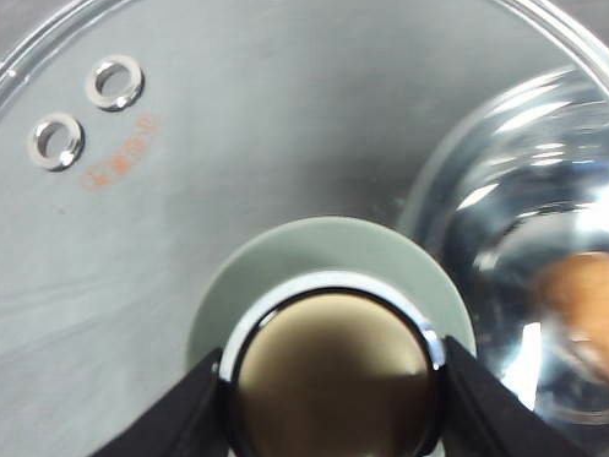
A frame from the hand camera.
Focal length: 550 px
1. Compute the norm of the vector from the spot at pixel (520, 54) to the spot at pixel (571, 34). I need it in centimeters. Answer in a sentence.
Measured point to point, the spot at pixel (520, 54) and the spot at pixel (571, 34) are 26.0 cm apart.
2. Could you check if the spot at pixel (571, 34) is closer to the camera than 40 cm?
yes
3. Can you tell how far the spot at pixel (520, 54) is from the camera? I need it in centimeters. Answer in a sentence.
The spot at pixel (520, 54) lies at roughly 42.2 cm from the camera.
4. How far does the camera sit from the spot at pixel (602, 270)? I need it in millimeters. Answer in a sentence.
The spot at pixel (602, 270) appears at a camera distance of 293 mm.
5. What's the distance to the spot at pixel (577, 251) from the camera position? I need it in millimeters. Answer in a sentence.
Seen from the camera, the spot at pixel (577, 251) lies at a depth of 310 mm.
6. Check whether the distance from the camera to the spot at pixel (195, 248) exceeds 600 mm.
no
